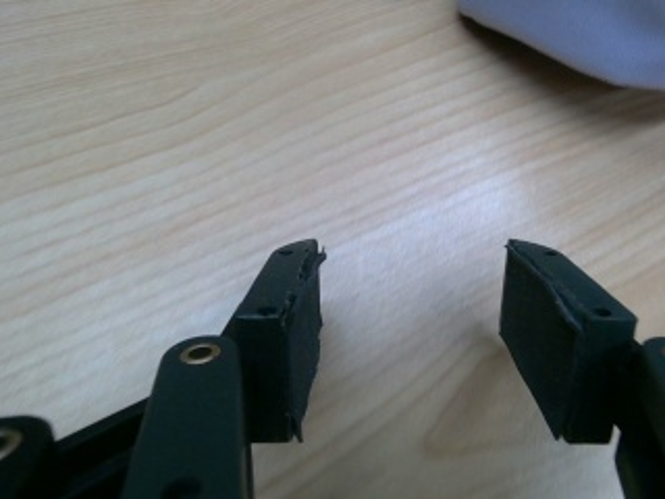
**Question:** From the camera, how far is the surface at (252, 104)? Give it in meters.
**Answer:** 0.148 m

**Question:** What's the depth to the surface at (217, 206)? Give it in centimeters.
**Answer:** 12.9 cm

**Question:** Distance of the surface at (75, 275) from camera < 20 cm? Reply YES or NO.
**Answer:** YES

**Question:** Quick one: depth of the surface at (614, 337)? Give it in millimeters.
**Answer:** 64 mm

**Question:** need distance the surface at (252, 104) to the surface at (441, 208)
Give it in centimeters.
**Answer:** 7.0 cm

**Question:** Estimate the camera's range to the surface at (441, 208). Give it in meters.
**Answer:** 0.127 m

